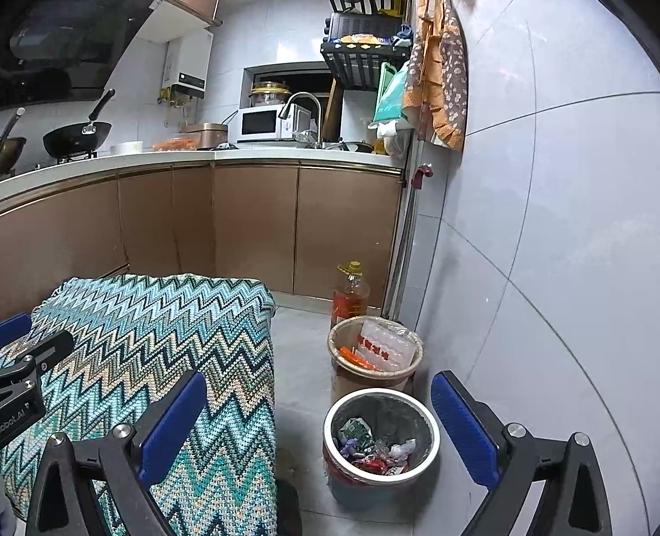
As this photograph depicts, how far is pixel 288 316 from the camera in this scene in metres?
1.342

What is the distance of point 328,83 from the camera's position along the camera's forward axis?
1675mm

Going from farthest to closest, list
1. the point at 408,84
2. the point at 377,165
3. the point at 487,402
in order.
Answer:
the point at 377,165 → the point at 408,84 → the point at 487,402

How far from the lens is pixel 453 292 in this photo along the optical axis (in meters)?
0.702

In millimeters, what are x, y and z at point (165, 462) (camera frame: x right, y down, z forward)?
(-51, 59, 56)

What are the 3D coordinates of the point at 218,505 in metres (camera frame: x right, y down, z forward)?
(-0.099, 0.210, 0.158)

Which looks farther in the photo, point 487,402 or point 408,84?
point 408,84

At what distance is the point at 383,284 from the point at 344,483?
94.3cm

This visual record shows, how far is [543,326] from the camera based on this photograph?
27.3 cm

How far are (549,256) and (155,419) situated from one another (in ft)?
1.390

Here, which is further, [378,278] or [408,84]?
[378,278]

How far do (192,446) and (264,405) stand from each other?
102 mm

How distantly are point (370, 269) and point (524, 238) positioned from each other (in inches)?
35.64

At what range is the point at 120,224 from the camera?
707 mm

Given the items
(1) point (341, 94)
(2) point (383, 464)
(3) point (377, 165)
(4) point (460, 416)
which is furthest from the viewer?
(1) point (341, 94)

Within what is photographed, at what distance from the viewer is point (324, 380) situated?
94.5 centimetres

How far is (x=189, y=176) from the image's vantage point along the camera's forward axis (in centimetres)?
104.1

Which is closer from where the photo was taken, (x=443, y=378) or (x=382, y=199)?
(x=443, y=378)

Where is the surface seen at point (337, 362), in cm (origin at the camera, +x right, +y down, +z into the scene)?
(2.0, 24.1, 67.1)

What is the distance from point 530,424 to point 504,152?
48.2 cm

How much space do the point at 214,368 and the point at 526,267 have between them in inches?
19.21

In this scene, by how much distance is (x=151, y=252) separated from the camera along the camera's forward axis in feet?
2.917

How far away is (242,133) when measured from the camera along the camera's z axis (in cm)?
162.9
